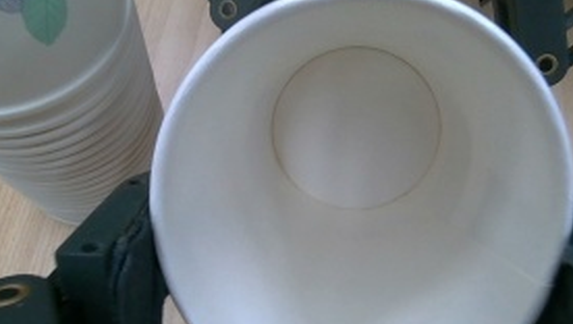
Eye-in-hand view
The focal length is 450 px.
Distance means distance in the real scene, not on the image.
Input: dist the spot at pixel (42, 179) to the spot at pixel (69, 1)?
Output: 7.1 cm
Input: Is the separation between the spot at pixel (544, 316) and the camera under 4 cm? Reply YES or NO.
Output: NO
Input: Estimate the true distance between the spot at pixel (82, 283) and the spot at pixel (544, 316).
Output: 8.2 cm
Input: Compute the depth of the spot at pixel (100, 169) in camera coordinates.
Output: 16.2 cm
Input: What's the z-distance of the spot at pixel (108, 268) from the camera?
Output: 7.0 cm
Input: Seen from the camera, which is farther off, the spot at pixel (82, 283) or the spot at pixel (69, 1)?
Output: the spot at pixel (69, 1)
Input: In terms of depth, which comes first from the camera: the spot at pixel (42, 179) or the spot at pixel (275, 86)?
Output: the spot at pixel (275, 86)
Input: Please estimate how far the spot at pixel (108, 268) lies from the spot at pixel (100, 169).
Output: 10.1 cm
